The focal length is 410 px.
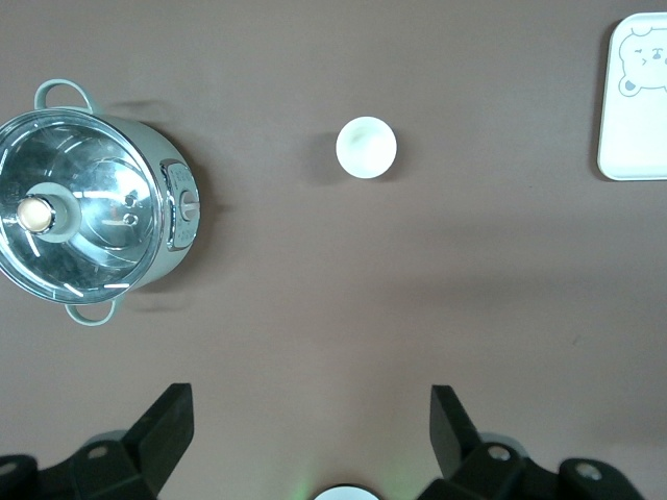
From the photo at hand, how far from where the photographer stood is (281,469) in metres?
0.70

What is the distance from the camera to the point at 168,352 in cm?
66.9

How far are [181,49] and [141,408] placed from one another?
584 mm

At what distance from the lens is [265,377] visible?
2.197 ft

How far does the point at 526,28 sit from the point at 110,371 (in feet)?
2.74

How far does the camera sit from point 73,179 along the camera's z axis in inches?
22.26

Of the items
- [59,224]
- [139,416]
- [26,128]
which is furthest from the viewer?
[139,416]

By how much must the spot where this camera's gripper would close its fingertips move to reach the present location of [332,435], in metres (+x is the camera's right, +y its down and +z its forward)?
(0.004, 0.246, 0.520)

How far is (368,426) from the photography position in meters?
0.68

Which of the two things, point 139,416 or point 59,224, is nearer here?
point 59,224

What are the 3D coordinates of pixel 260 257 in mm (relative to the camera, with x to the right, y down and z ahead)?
(-120, 5, 633)

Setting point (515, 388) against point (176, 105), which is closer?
point (176, 105)

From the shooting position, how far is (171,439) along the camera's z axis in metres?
0.13

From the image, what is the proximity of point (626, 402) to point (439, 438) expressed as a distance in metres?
0.70

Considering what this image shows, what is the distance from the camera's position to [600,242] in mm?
607

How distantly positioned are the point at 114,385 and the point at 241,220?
14.45 inches

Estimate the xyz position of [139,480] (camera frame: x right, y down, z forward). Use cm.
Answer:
(-4.6, 5.3, 9.3)

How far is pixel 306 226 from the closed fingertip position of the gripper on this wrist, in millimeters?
470

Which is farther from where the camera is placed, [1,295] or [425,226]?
[1,295]

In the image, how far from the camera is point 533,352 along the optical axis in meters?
0.64

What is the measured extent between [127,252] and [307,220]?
0.27 m

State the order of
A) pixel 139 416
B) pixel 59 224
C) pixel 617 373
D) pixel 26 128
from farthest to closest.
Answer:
pixel 139 416, pixel 617 373, pixel 26 128, pixel 59 224

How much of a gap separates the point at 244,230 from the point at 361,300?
212 millimetres

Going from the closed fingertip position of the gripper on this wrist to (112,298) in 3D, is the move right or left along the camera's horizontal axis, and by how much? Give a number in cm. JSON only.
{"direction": "left", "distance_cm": 27.3}

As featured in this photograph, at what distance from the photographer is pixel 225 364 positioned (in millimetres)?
668

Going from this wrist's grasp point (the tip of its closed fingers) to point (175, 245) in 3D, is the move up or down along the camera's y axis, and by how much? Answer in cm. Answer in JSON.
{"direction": "up", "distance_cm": 7.4}

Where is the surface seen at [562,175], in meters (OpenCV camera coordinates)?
(0.332, -0.116, 0.591)
